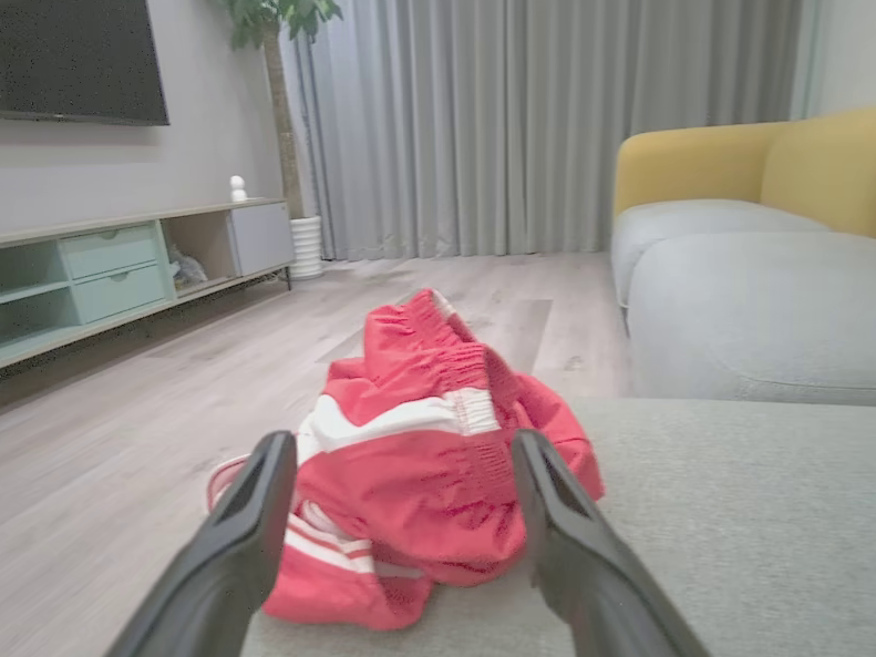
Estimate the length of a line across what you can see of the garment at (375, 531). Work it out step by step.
True size ≈ 16.6 cm
Edge pixels: (298, 623), (514, 370)
Size in pixels = √((514 - 298)² + (623 - 370)²) = 333 px
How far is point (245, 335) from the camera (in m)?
2.262
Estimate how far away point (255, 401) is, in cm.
157.7
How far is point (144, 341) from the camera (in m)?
2.275
